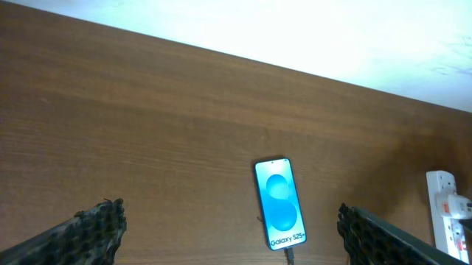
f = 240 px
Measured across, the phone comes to 0.073 m.
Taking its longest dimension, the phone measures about 0.159 m.
